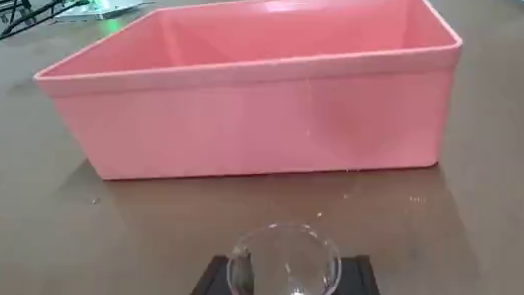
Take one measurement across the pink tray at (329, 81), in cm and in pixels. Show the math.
Physical size ≈ 30.0 cm
Opposite edges: (47, 92), (453, 74)
Apparent size = √((453 - 47)² + (92 - 74)²) = 406 px
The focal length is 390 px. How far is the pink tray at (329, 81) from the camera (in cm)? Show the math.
Distance = focal length · physical size / apparent size = 390 · 30.0 / 406 = 28.8 cm
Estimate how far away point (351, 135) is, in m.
0.304
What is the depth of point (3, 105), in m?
0.542
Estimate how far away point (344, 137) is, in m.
0.305
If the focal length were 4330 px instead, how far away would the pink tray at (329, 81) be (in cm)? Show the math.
Distance = focal length · physical size / apparent size = 4330 · 30.0 / 406 = 320.0 cm
